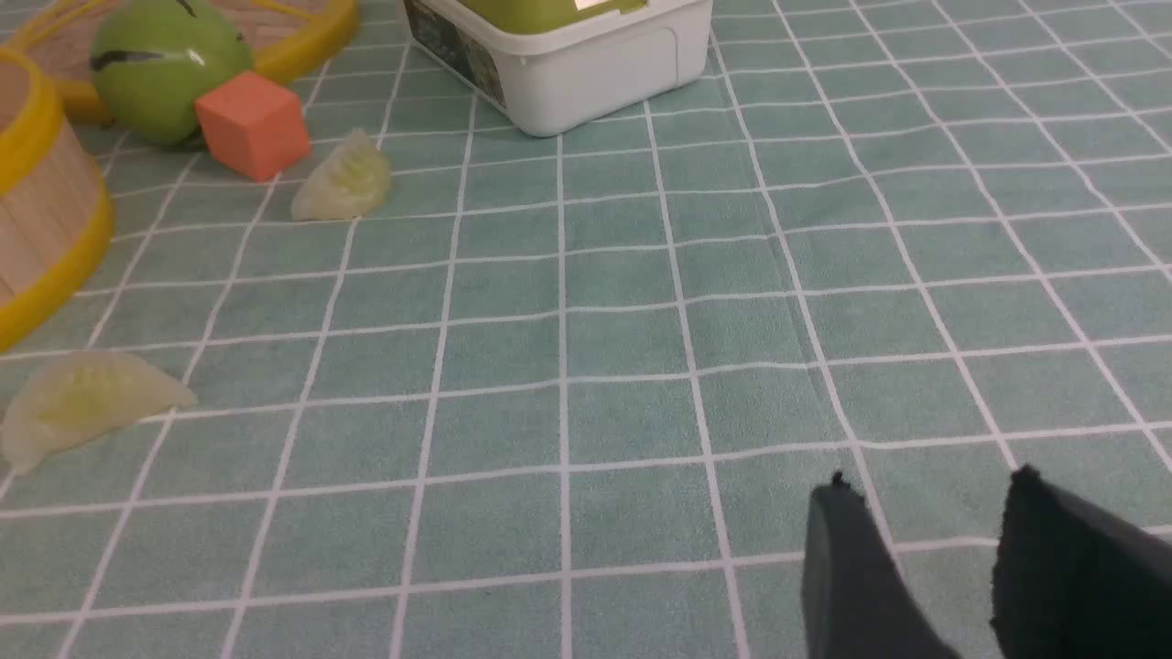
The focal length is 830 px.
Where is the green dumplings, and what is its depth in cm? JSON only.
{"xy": [83, 404], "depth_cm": 29.0}
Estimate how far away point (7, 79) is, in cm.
39.8
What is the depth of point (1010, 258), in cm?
33.7
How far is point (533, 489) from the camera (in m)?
0.268
